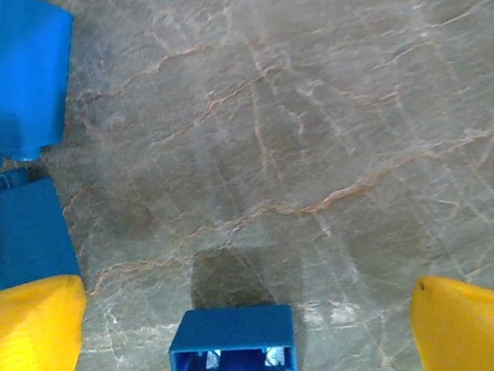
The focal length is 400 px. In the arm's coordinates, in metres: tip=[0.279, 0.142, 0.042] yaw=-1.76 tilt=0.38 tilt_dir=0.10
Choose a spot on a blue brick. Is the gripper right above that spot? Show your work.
Blue brick: pixel (232, 352)
Going straight down, the gripper lands at: (258, 255)
Gap right in the picture ≈ -0.005 m
Gap up in the picture ≈ -0.020 m
Picture right, in the arm's axes = (cos(yaw), sin(yaw)) = (cos(-1.76), sin(-1.76)) = (-0.188, -0.982)
Picture up, in the arm's axes = (-sin(yaw), cos(yaw)) = (0.982, -0.188)
Move = gap right × picture right + gap up × picture up = -0.005 × (-0.188, -0.982) + (-0.020) × (0.982, -0.188) = (-0.019, 0.009) m
Target = tip + move = (0.279, 0.142) + (-0.019, 0.009) = (0.260, 0.151) m
Length of the move = √((-0.019)² + 0.009²) = 0.021 m
Lined up (within 0.02 m)? 0.021 ≥ 0.02, so no
